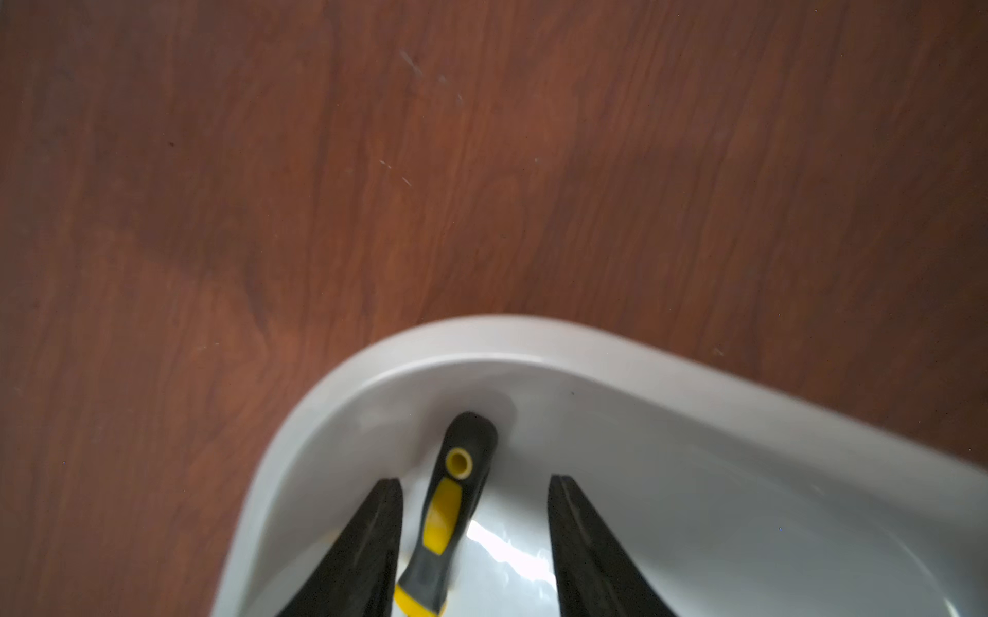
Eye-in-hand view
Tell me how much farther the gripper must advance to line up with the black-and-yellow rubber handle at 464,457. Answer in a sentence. The black-and-yellow rubber handle at 464,457 is 11 millimetres ahead.
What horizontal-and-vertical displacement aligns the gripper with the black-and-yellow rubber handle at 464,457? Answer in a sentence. Shift it 6 millimetres left and 4 millimetres up.
